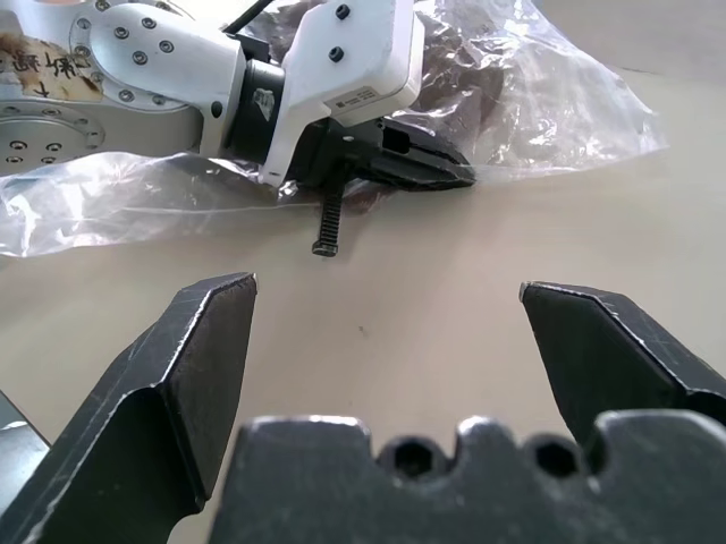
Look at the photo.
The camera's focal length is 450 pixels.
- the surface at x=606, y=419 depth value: 6 cm
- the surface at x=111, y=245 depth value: 25 cm
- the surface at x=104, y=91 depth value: 17 cm
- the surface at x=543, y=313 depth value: 10 cm
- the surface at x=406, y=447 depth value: 6 cm
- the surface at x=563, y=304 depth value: 9 cm
